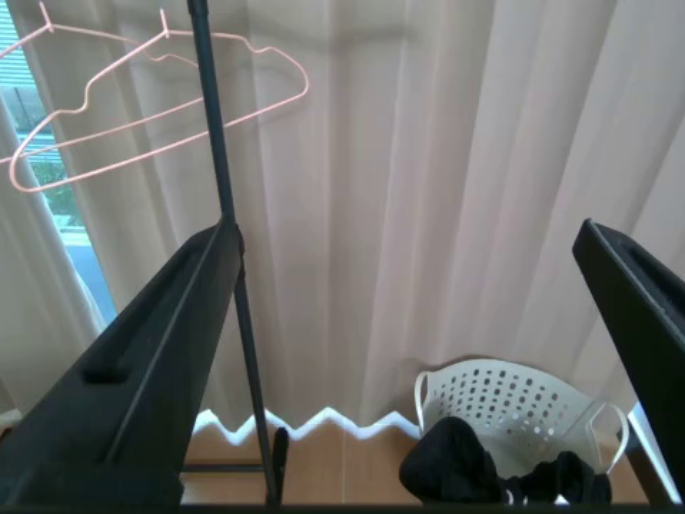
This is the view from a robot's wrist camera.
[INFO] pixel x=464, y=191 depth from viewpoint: 0.873 metres
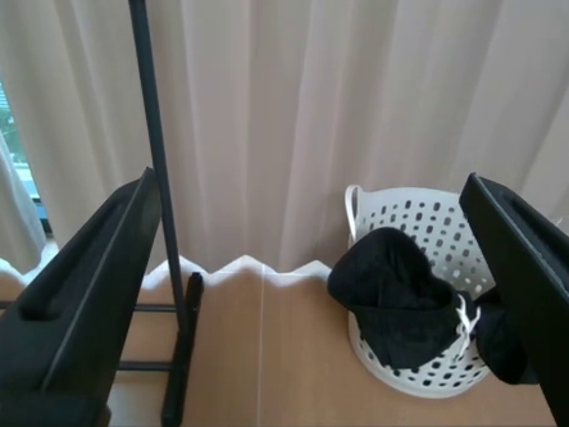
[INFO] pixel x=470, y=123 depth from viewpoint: 0.890 metres
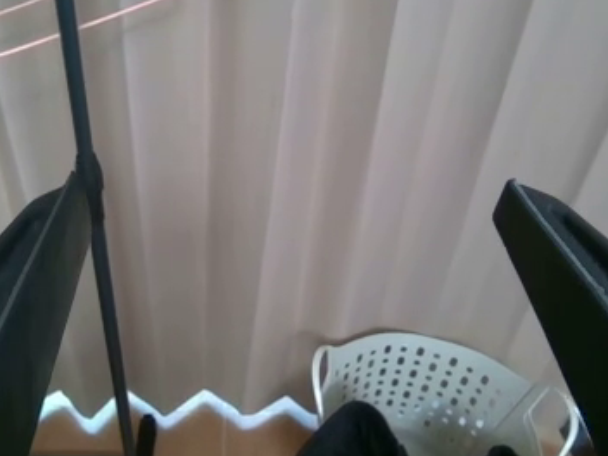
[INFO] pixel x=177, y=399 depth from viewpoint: 1.294 metres
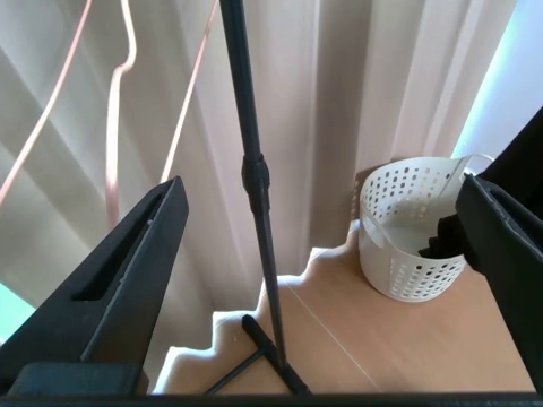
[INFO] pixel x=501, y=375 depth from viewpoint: 1.018 metres
